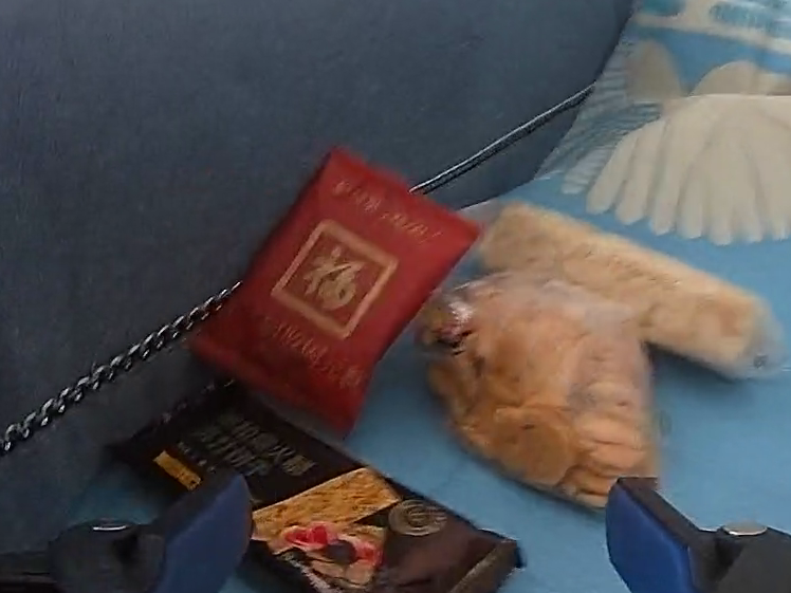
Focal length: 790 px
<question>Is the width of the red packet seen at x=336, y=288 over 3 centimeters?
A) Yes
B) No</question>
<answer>A) Yes</answer>
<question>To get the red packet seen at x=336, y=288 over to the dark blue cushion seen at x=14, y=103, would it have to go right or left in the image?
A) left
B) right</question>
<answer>A) left</answer>
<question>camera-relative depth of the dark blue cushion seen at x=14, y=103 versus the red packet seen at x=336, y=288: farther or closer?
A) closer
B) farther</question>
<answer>A) closer</answer>
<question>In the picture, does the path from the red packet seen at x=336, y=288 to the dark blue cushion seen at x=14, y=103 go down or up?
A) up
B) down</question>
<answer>A) up</answer>
